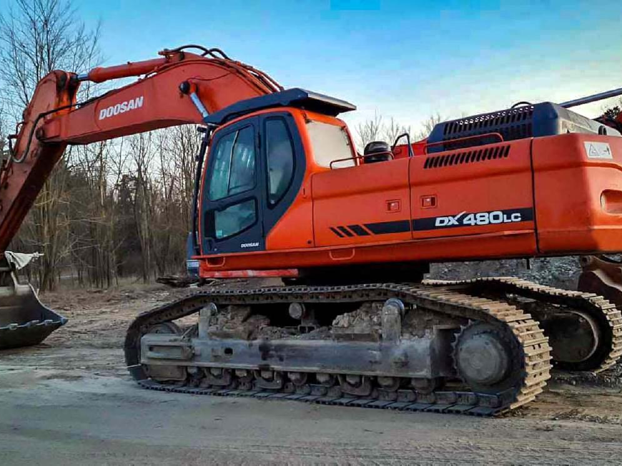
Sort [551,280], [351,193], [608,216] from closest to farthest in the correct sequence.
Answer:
[608,216], [351,193], [551,280]

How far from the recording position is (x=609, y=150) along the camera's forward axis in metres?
4.67

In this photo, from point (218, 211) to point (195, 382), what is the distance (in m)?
1.71

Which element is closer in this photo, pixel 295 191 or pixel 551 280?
pixel 295 191

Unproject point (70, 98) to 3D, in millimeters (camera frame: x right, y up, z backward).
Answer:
(-3409, 1911, -9487)

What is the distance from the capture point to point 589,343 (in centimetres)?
570

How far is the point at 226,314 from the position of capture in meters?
6.39

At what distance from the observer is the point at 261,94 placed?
23.5ft

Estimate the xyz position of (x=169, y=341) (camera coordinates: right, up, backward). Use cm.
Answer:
(-140, -108, -664)

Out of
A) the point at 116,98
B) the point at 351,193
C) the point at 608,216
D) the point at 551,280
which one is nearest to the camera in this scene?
the point at 608,216

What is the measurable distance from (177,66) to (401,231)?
3.99m

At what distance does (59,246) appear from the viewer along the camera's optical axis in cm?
2496

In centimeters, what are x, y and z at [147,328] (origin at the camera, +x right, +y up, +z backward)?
(-171, -100, -702)

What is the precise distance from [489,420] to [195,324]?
3.13 m

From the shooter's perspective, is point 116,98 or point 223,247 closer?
point 223,247

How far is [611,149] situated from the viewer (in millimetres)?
4685

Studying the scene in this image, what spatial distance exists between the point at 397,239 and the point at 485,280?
1.19 meters

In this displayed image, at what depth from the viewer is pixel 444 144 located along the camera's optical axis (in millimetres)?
5578

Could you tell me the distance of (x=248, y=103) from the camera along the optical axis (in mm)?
6337

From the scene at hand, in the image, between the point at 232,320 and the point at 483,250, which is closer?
the point at 483,250

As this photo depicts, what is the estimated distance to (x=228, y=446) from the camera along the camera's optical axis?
443cm

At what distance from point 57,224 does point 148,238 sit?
10.1 m

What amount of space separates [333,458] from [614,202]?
2.63 meters
